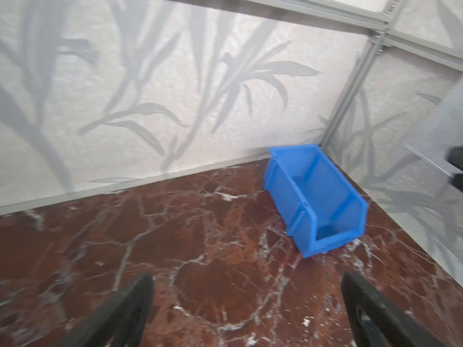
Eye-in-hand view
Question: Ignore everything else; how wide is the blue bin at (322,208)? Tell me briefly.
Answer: To fit around the blue bin at (322,208), the fingers should spread 17.7 cm.

